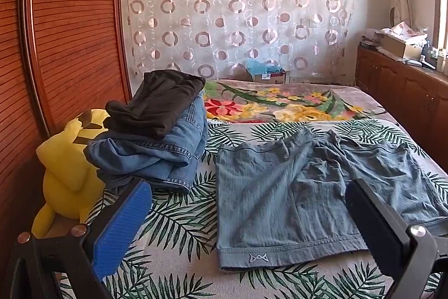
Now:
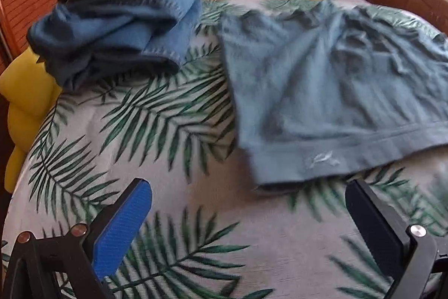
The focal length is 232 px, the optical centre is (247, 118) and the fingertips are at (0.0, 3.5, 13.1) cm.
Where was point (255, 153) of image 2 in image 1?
[223, 252]
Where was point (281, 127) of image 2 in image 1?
[241, 239]
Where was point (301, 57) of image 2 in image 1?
[268, 188]
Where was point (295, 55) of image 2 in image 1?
[264, 186]
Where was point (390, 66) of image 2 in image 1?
[333, 192]
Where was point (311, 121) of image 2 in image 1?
[261, 236]
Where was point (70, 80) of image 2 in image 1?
[116, 188]
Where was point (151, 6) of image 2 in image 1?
[171, 152]
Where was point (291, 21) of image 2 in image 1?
[271, 153]
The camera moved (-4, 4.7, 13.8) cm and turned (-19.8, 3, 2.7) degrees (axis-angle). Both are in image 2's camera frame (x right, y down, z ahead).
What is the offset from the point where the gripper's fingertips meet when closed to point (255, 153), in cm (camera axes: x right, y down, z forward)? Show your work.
Match in image 1: (223, 252)
Lens distortion: significant, but it mostly cancels in the depth
Corrected for the turn = (223, 252) rotated by (19.8, -3, -2.7) degrees = (218, 161)
Shift in x = 218 - 255 = -37 px
Pixels from centre = 218 - 247 = -29 px
Depth = (focal length * move right - pixels from centre * move ahead) / shift = (232 * (-4) - (-29) * 13.8) / (-37) = (-928 - (-400.2)) / (-37) = -527.8 / (-37) = 14.3 cm
Right of the camera = (x - centre x) * depth / focal length = (255 - 247) * 14.3 / 232 = 0.5 cm
Down from the camera = (y - centre y) * depth / focal length = (153 - 118) * 14.3 / 232 = 2.2 cm
Offset = (right, down, depth) - fingertips = (0.5, 2.2, 14.3) - (0.0, 3.5, 13.1) = (0.5, -1.3, 1.2) cm
Would the fingertips close on that exact spot? no
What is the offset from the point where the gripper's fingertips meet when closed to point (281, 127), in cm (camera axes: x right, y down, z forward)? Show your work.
Match in image 1: (241, 239)
Lens distortion: significant, but it mostly cancels in the depth
Corrected for the turn = (241, 239) rotated by (19.8, -3, -2.7) degrees = (233, 150)
Shift in x = 233 - 281 = -48 px
Pixels from centre = 233 - 247 = -14 px
Depth = (focal length * move right - pixels from centre * move ahead) / shift = (232 * (-4) - (-14) * 13.8) / (-48) = (-928 - (-193.2)) / (-48) = -734.8 / (-48) = 15.3 cm
Right of the camera = (x - centre x) * depth / focal length = (281 - 247) * 15.3 / 232 = 2.2 cm
Down from the camera = (y - centre y) * depth / focal length = (127 - 118) * 15.3 / 232 = 0.6 cm
Offset = (right, down, depth) - fingertips = (2.2, 0.6, 15.3) - (0.0, 3.5, 13.1) = (2.2, -2.9, 2.2) cm
Would the fingertips close on that exact spot? no
